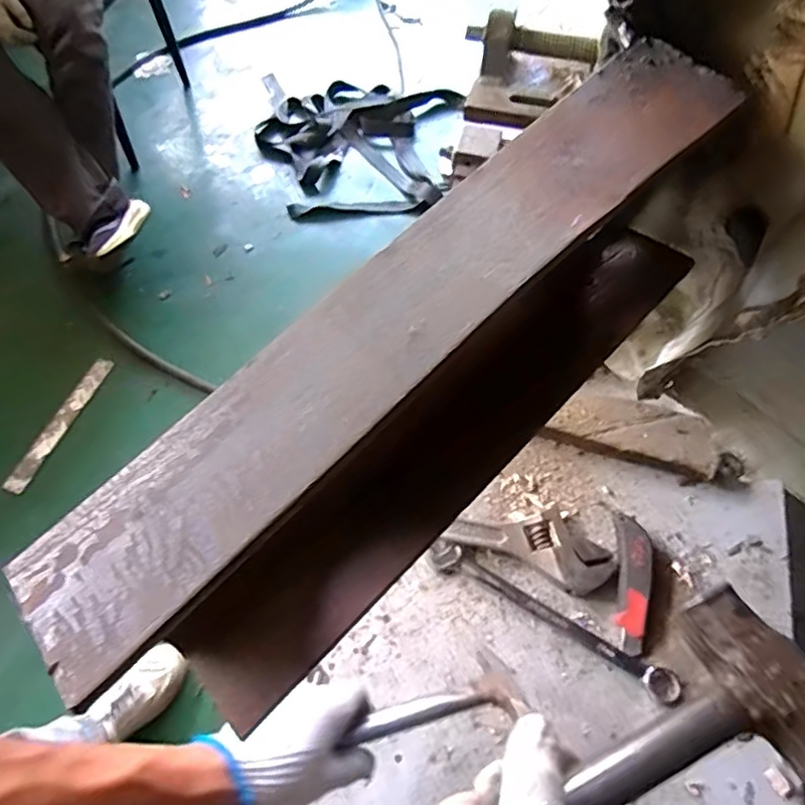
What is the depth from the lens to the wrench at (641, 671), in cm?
66.2
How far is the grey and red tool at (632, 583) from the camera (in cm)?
67.6
